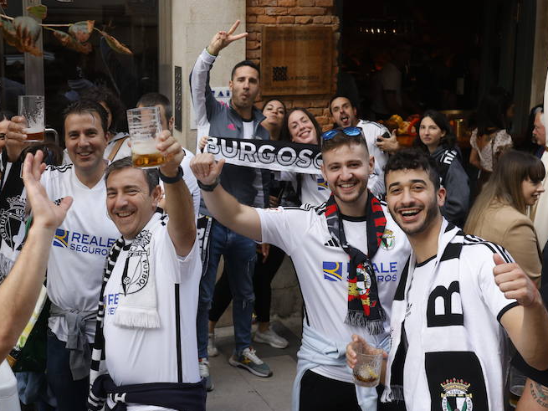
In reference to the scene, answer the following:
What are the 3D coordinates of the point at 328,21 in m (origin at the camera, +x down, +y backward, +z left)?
(-1.81, -8.02, -0.53)

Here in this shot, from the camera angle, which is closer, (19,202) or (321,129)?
(19,202)

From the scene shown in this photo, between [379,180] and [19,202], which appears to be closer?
[19,202]

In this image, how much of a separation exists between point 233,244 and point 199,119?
1.01m

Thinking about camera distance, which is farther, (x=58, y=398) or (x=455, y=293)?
(x=58, y=398)

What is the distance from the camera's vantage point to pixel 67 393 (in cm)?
425

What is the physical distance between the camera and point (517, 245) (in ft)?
14.7

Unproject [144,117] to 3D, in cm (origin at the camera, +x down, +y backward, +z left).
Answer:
(-35, -318, 51)

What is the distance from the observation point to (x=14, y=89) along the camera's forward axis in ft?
23.5

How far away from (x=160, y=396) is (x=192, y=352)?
0.76 feet

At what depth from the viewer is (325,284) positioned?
12.1ft

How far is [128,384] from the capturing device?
336cm

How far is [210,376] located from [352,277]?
280 cm

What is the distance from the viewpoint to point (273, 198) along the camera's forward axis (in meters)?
6.29

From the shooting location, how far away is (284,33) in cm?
776

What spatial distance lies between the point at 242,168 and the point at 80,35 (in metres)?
3.86

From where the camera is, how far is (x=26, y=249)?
2.29 meters

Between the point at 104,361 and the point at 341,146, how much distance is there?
1.42 metres

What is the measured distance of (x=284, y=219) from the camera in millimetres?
3749

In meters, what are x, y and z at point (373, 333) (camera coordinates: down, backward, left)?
(0.55, -3.63, -0.43)

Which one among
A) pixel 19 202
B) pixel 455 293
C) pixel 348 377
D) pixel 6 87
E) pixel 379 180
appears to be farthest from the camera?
pixel 6 87

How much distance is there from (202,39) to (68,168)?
3.27 m

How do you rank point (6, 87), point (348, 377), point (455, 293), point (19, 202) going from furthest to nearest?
1. point (6, 87)
2. point (19, 202)
3. point (348, 377)
4. point (455, 293)
